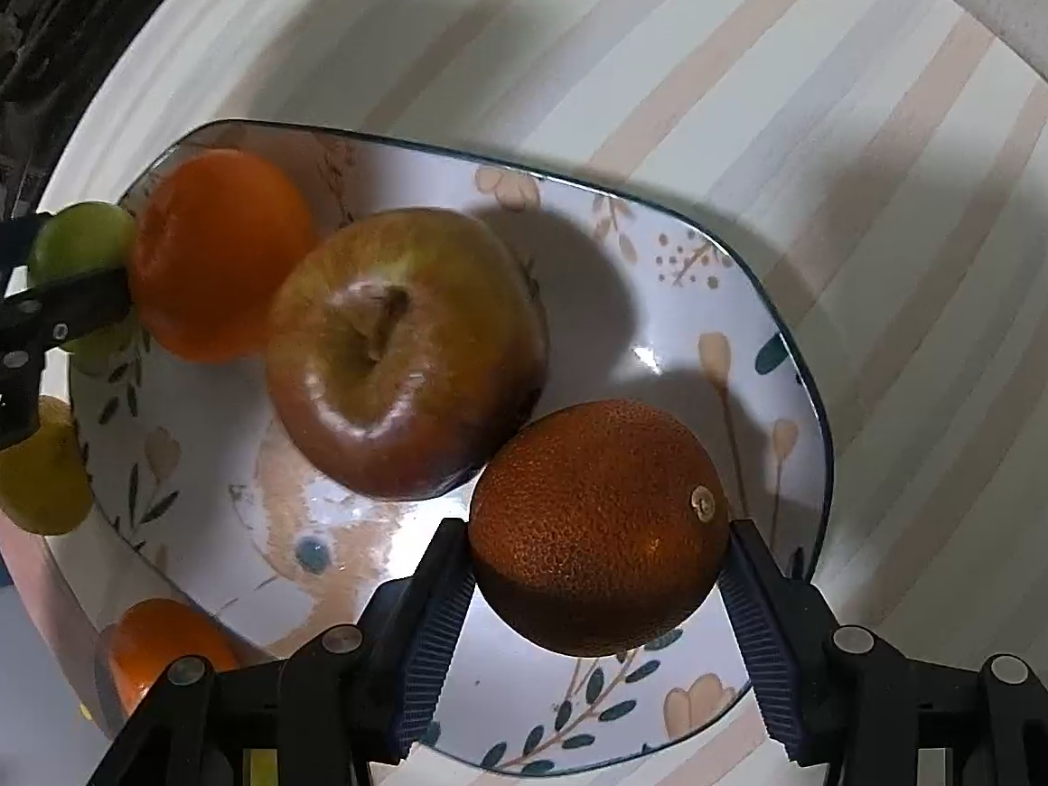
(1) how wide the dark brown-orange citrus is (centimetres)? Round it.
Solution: Roughly 5 cm.
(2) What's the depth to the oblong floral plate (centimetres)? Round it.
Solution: Roughly 12 cm.
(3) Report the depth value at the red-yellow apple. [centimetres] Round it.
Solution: Roughly 10 cm.
